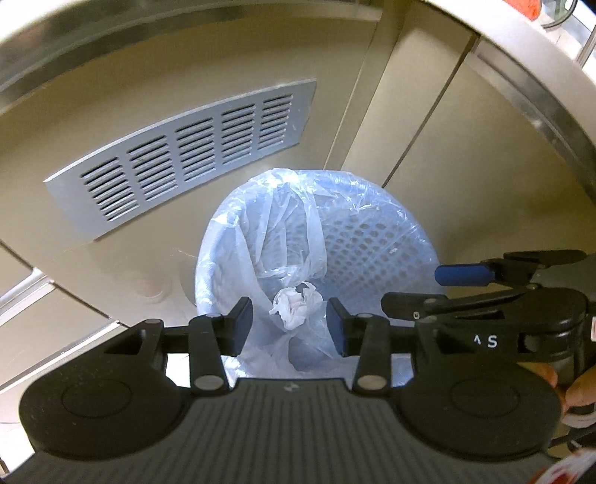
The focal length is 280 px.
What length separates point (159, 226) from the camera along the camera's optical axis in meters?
0.25

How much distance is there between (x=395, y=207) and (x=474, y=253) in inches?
4.41

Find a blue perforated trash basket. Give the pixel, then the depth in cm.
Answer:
(376,238), 32.2 cm

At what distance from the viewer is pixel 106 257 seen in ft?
0.73

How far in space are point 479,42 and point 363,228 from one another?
246 mm

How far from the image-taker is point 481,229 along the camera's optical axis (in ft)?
0.83

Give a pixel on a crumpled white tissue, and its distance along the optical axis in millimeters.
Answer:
(294, 303), 415 millimeters

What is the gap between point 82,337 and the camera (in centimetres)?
29.5

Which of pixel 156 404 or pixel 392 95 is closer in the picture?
pixel 156 404

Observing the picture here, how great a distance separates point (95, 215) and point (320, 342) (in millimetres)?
347

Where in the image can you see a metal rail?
(539, 100)

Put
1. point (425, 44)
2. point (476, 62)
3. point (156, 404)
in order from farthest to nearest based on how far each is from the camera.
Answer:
point (425, 44) → point (476, 62) → point (156, 404)

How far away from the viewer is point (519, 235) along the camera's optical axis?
21.3 cm

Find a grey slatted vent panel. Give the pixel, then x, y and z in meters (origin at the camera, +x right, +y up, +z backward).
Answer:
(186, 156), at (-0.082, 0.063, -0.202)

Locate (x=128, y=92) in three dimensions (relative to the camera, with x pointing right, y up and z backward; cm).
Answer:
(-9.5, 8.5, -12.7)

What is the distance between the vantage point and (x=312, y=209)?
1.008ft

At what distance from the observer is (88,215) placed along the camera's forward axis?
0.571 ft

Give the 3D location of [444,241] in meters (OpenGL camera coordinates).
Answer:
(0.190, -0.005, -0.307)

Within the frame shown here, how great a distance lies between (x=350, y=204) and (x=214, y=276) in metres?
0.17

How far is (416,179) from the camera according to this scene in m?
0.30

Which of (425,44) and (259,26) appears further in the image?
(425,44)
